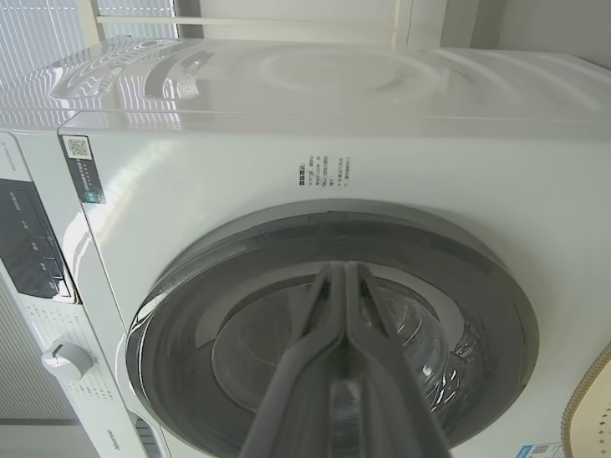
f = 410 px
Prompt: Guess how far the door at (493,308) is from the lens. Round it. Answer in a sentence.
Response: The photo places the door at (493,308) at a depth of 40 centimeters.

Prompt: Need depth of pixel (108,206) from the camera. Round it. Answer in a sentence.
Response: Pixel (108,206) is at a depth of 39 centimeters.

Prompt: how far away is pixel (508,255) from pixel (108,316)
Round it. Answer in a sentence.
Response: A straight line from pixel (108,316) to pixel (508,255) would be 45 centimeters long.

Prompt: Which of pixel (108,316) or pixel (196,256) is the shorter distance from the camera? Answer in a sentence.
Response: Looking at pixel (108,316) and pixel (196,256), what sits nearer the lens is pixel (196,256).

